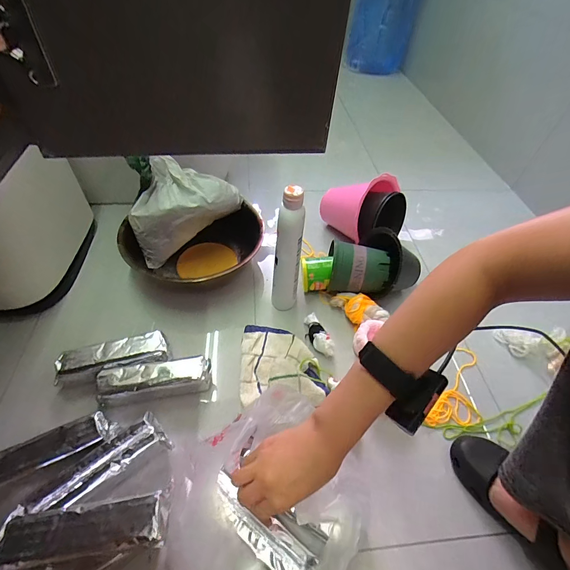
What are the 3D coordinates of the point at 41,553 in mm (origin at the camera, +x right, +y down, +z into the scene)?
(-245, 270, 332)

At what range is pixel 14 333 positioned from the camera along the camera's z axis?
587 mm

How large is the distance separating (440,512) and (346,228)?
57.9cm

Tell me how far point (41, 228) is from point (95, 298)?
159 mm

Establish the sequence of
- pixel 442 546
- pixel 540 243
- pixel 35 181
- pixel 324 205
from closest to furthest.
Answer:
pixel 540 243, pixel 442 546, pixel 35 181, pixel 324 205

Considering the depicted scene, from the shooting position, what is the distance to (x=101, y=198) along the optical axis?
2.611 feet

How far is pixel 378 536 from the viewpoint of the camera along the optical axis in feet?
1.421

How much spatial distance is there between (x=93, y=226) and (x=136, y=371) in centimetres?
43.2

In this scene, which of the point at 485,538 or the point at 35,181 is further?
the point at 35,181

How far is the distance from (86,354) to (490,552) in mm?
635

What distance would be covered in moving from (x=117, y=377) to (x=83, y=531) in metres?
0.201

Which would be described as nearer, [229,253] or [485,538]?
[485,538]

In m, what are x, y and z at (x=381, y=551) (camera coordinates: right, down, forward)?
(0.124, 0.342, 0.422)

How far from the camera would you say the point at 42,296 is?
62.2cm

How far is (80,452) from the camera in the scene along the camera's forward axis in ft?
1.431

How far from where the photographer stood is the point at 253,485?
35.3 centimetres

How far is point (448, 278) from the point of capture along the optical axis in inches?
11.87

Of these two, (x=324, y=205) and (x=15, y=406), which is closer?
(x=15, y=406)

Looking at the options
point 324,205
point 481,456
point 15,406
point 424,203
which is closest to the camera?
point 481,456

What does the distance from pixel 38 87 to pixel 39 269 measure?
0.437m

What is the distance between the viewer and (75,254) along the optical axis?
0.687 meters

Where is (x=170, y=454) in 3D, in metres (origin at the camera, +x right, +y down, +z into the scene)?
(-0.167, 0.246, 0.481)

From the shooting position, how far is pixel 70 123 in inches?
12.02
